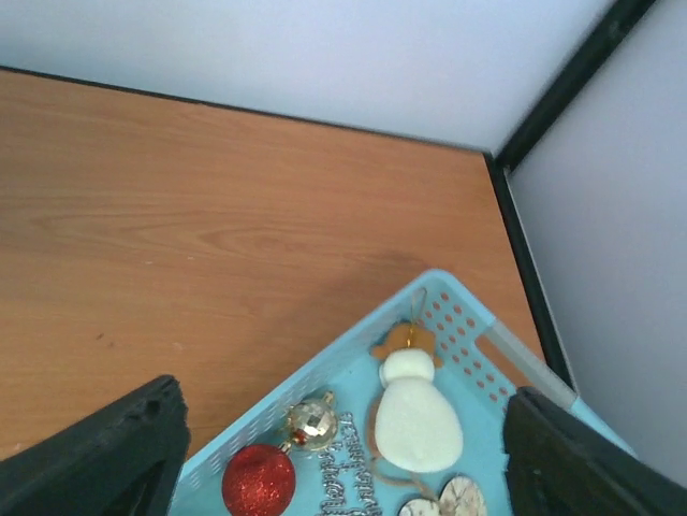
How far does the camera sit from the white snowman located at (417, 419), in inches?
About 13 inches from the camera.
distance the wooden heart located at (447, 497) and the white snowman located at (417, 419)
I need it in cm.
Estimated: 6 centimeters.
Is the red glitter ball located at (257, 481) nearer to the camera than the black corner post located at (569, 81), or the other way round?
I'd say the red glitter ball.
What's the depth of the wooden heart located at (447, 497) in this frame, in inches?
Depth: 13 inches.
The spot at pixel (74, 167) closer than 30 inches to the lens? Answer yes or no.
Yes
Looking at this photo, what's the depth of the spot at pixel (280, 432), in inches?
It's roughly 12 inches from the lens.
